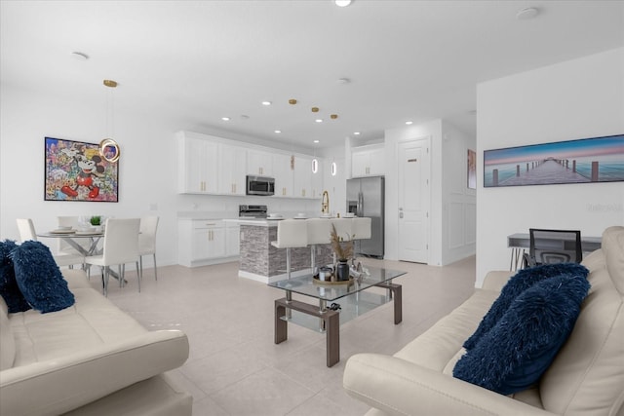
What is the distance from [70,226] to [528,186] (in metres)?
5.98

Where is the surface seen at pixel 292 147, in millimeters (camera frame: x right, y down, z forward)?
(-515, -1557, 8266)

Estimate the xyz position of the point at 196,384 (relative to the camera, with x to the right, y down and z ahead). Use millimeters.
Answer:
(-703, 1074, 1953)

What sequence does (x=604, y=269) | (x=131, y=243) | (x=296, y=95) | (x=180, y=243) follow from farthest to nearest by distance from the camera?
1. (x=180, y=243)
2. (x=296, y=95)
3. (x=131, y=243)
4. (x=604, y=269)

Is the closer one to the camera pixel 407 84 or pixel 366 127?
pixel 407 84

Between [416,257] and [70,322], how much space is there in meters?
5.67

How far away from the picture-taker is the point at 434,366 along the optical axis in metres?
1.30

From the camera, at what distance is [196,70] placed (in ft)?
12.6

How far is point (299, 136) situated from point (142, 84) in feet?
12.1

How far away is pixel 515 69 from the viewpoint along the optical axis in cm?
387

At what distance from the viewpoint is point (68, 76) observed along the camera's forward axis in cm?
398

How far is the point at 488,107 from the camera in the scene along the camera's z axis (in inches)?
166

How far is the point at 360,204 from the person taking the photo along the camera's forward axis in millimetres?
7066

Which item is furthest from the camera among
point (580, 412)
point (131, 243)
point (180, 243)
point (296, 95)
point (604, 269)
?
point (180, 243)

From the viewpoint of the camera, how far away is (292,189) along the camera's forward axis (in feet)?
25.7

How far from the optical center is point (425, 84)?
14.0ft

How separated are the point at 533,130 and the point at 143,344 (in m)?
4.55

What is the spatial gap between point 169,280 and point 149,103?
2.74 metres

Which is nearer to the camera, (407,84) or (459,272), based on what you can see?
(407,84)

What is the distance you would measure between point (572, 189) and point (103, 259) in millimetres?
5524

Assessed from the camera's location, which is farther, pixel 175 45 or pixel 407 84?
pixel 407 84

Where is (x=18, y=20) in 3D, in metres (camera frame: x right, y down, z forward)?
(-2.59, -1.65, 2.82)

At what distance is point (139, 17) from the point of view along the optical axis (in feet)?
9.13
